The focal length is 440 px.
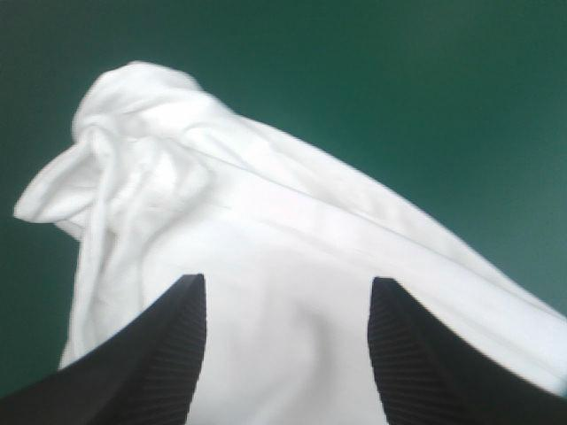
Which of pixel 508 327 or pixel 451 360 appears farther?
pixel 508 327

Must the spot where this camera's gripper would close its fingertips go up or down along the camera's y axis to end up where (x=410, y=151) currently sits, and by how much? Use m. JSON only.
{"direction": "up", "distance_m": 0.053}

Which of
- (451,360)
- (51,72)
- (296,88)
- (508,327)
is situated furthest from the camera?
(51,72)

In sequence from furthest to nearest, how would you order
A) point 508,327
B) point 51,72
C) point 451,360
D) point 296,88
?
point 51,72
point 296,88
point 508,327
point 451,360

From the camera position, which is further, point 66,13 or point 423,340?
point 66,13

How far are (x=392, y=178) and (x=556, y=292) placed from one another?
8.8cm

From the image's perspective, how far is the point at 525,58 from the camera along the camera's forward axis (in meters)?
0.214

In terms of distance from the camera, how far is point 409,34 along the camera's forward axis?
0.802ft

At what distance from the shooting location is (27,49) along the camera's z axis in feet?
1.392

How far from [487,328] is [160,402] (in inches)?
6.23

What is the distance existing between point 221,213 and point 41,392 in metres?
0.197

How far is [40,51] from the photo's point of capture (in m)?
0.413

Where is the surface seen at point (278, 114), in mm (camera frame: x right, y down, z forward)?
(-2, -48, 273)

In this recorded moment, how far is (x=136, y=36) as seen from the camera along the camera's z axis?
1.171 feet

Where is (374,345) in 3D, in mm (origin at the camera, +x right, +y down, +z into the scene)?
(24, 40, 113)

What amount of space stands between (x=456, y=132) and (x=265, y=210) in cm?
11.1

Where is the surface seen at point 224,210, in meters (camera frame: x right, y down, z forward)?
(-0.035, 0.011, 0.262)

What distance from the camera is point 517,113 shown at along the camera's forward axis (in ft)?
0.683

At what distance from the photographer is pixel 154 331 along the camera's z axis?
0.286 feet

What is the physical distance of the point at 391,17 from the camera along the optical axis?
0.252 metres

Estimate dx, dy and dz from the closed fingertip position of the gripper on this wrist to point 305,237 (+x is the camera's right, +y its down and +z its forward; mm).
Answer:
(11, -7, 120)

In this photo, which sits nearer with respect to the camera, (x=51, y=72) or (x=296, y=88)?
(x=296, y=88)

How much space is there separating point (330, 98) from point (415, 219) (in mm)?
88

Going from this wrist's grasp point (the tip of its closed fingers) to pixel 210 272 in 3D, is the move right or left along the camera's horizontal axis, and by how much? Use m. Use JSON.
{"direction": "left", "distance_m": 0.043}

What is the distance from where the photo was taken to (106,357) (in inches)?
3.07

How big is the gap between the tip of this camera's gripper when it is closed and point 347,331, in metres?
0.112
